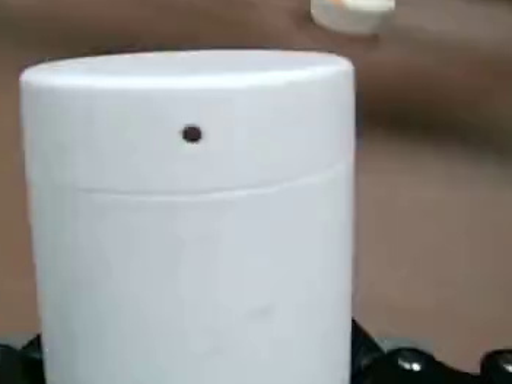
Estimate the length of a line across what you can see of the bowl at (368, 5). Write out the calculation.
True span ≈ 11.6 cm
Edges: (311, 5), (394, 5)
Span in pixels = 394 - 311 = 83 px
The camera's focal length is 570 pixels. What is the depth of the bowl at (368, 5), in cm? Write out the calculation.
Distance = focal length × true span / span in pixels = 570 × 11.6 / 83 = 79.7 cm
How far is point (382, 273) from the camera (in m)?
0.399
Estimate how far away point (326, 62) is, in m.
0.092
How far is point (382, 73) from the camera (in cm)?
68.4
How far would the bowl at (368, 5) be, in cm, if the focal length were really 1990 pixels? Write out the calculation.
Distance = focal length × true span / span in pixels = 1990 × 11.6 / 83 = 278.1 cm
